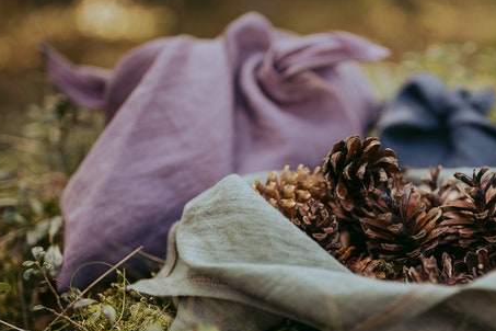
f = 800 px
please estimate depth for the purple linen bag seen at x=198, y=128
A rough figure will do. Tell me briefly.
Maybe 55 cm.
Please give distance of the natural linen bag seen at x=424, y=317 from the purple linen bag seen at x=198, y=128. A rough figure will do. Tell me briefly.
Looks like 23 cm.
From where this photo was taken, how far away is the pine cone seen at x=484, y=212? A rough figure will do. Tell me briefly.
46 cm, roughly.
